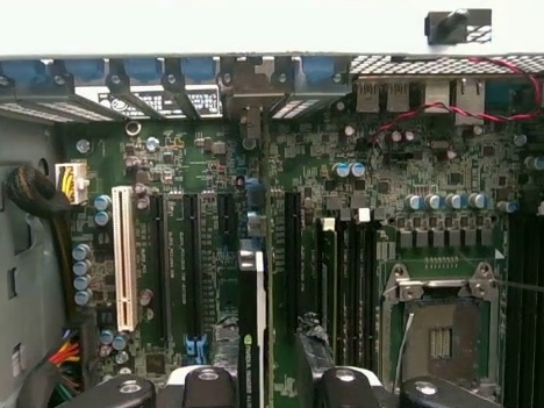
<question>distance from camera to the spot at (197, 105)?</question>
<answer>The spot at (197, 105) sits about 260 mm away.</answer>
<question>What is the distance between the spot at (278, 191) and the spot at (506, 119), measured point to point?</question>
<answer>It's about 145 mm.</answer>
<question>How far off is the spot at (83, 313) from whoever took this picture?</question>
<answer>The spot at (83, 313) sits about 280 mm away.</answer>
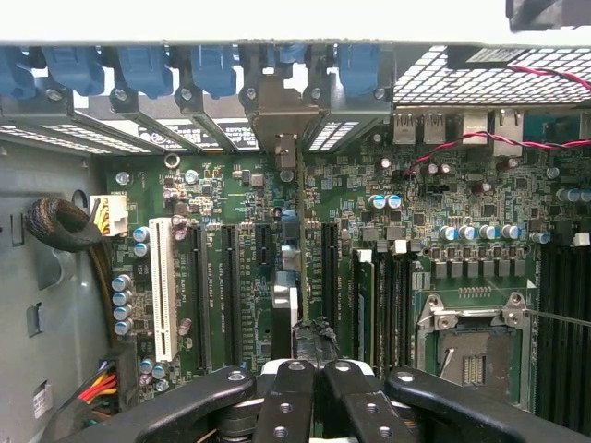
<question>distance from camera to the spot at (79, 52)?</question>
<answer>The spot at (79, 52) sits about 100 mm away.</answer>
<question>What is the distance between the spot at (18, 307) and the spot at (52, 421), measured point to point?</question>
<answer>It's about 60 mm.</answer>
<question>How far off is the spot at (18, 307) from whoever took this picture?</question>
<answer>The spot at (18, 307) sits about 159 mm away.</answer>
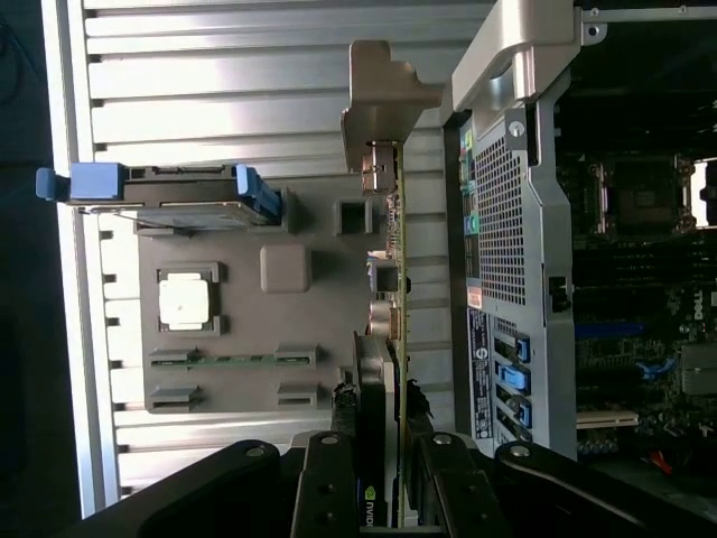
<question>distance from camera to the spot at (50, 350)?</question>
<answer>The spot at (50, 350) sits about 1271 mm away.</answer>
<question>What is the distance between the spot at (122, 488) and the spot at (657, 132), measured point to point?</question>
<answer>It's about 597 mm.</answer>
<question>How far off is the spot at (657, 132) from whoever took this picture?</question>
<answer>The spot at (657, 132) sits about 396 mm away.</answer>
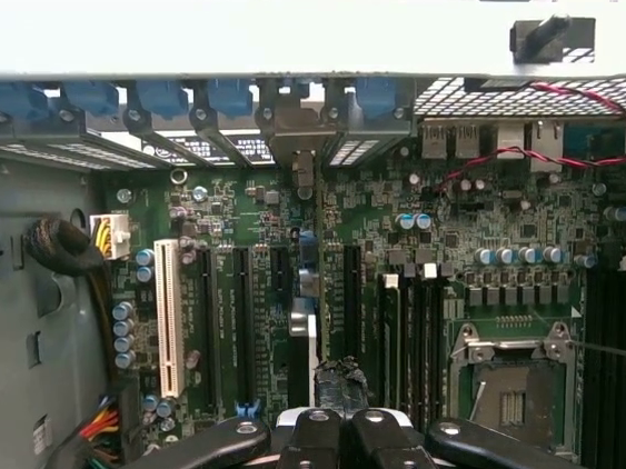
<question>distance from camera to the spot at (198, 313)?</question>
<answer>The spot at (198, 313) sits about 250 mm away.</answer>
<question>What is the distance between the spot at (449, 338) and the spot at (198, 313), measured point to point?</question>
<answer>It's about 147 mm.</answer>
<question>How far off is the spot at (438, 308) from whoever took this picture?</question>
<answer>The spot at (438, 308) sits about 251 mm away.</answer>
